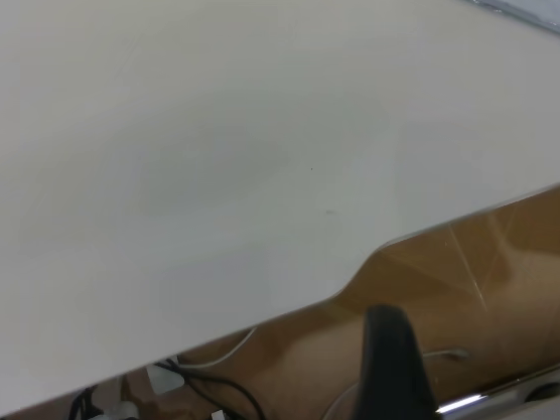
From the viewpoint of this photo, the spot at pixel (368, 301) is 128.0 cm away.
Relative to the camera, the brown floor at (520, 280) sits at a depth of 129.7 cm.
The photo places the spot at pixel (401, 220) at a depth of 46.4 cm.
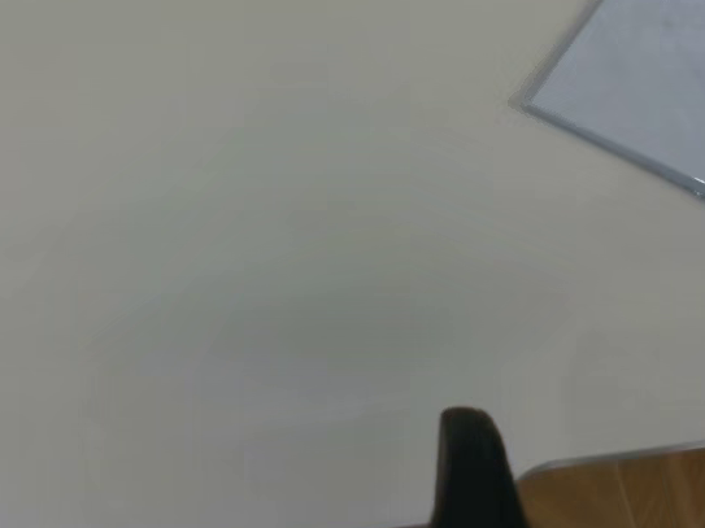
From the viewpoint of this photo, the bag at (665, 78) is 57.6 cm away.
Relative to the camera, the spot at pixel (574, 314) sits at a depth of 50.2 cm.
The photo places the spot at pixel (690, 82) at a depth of 57.5 cm.
